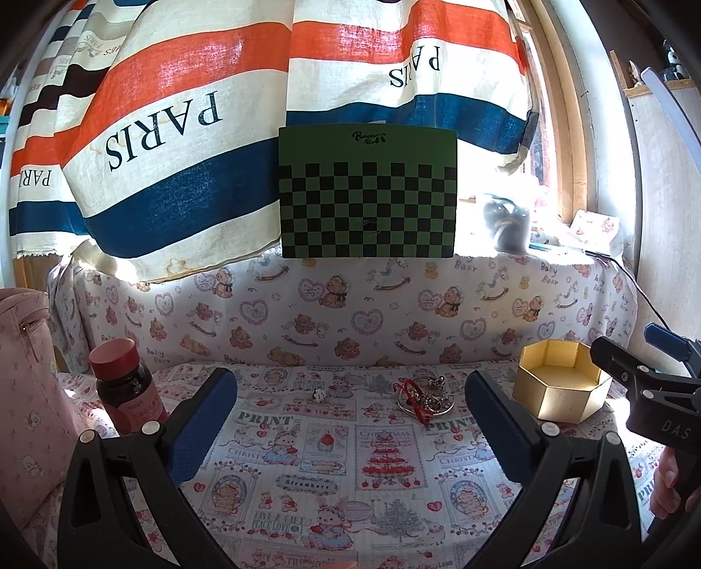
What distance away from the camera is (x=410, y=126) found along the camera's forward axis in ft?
0.70

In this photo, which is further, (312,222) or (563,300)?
(563,300)

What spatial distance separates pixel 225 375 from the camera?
9.4 cm

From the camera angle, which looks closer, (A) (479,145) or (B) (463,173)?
(A) (479,145)

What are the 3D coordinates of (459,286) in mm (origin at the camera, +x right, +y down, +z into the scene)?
(126, -7, 289)

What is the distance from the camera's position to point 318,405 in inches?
9.83

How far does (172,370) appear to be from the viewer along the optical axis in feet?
1.00

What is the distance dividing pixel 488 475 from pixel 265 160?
334 mm

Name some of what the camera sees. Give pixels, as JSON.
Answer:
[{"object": "empty gold box", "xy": [561, 385]}]

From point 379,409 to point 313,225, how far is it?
19.1cm

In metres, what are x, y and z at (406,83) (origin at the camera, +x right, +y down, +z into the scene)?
(0.076, -0.272, 0.268)

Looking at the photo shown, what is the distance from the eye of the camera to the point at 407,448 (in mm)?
195

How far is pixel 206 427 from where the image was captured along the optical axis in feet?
0.24

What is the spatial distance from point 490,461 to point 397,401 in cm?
11.6

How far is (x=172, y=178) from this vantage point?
0.19 metres

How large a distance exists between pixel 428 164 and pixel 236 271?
0.23m

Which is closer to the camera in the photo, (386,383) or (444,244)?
(444,244)

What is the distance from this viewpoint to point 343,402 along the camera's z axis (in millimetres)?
257
